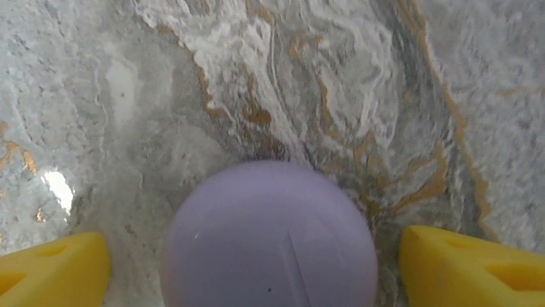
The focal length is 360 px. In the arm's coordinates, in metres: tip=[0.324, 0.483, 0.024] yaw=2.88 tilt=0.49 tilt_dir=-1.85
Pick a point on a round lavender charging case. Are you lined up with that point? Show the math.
Round lavender charging case: pixel (269, 248)
Where the gripper would land: (254, 245)
Error right in the picture ≈ 0.002 m
Error up in the picture ≈ 0.007 m
Picture right, in the arm's axes = (cos(yaw), sin(yaw)) = (cos(2.88), sin(2.88)) = (-0.966, 0.259)
Picture up, in the arm's axes = (-sin(yaw), cos(yaw)) = (-0.259, -0.966)
Move = error right × picture right + error up × picture up = 0.002 × (-0.966, 0.259) + 0.007 × (-0.259, -0.966) = (-0.004, -0.006) m
Goal = tip + move = (0.324, 0.483) + (-0.004, -0.006) = (0.320, 0.477) m
Length of the move = √((-0.004)² + (-0.006)²) = 0.007 m
Lined up (within 0.02 m)? 0.007 < 0.02, so yes
